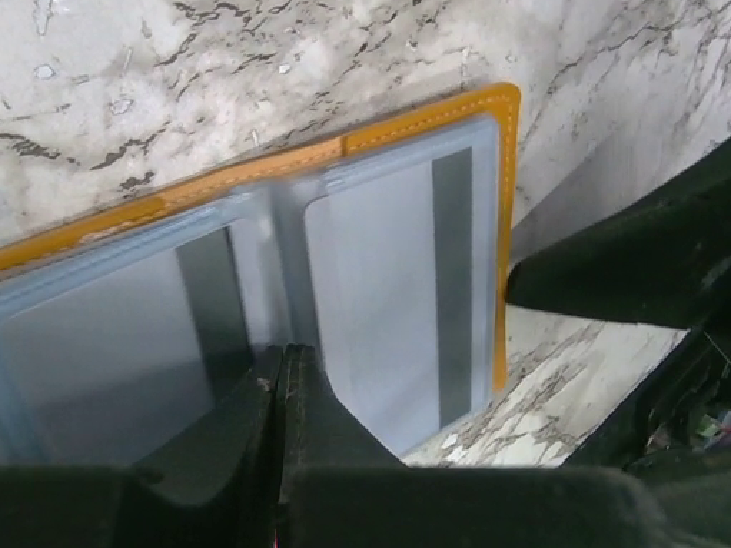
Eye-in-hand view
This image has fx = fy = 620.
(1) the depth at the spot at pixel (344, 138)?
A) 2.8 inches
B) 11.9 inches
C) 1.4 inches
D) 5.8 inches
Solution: D
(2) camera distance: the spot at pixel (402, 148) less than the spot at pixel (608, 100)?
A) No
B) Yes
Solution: B
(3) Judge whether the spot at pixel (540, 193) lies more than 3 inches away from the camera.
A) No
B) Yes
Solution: B
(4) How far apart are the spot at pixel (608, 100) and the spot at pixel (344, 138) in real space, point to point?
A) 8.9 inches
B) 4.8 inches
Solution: B
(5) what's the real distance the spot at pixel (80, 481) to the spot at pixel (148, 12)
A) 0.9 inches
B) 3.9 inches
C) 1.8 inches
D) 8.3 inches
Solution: B
